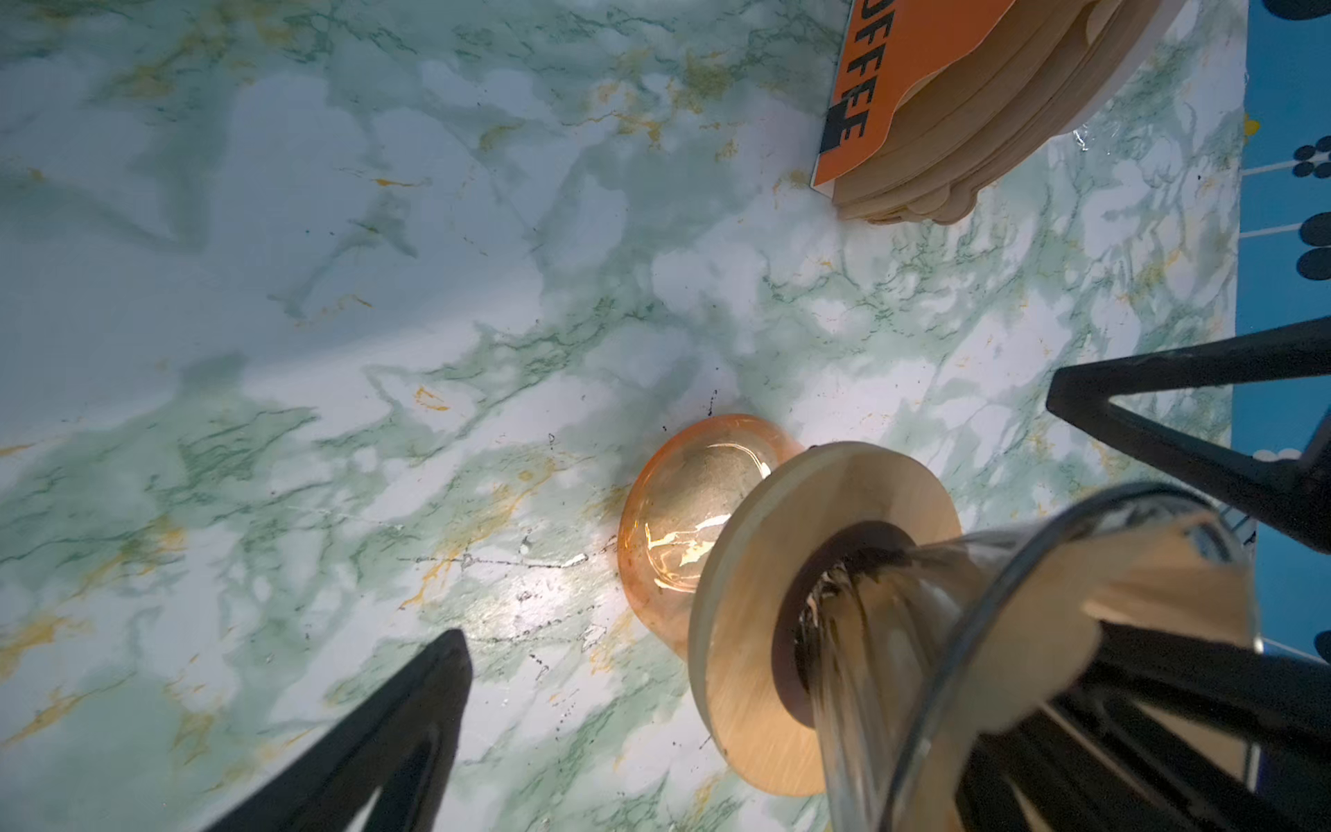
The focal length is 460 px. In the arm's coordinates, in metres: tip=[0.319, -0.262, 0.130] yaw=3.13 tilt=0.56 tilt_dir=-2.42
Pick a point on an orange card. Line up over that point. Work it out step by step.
Orange card: pixel (903, 36)
Where the gripper would land: (573, 485)
Offset right in the image ≈ 0.133 m
Offset up in the image ≈ 0.177 m
Image right, in the arm's axes = (cos(yaw), sin(yaw)) = (cos(3.13), sin(3.13)) = (-1.000, 0.012)
Image up, in the arm's axes = (-sin(yaw), cos(yaw)) = (-0.012, -1.000)
Move = offset right × image right + offset up × image up = 0.133 × (-1.000, 0.012) + 0.177 × (-0.012, -1.000) = (-0.135, -0.175) m
Goal = tip + move = (0.319, -0.262) + (-0.135, -0.175) = (0.184, -0.437) m
Distance to move = √((-0.135)² + (-0.175)²) = 0.221 m
Lined up already (within 0.02 m)? 0.221 ≥ 0.02, so no
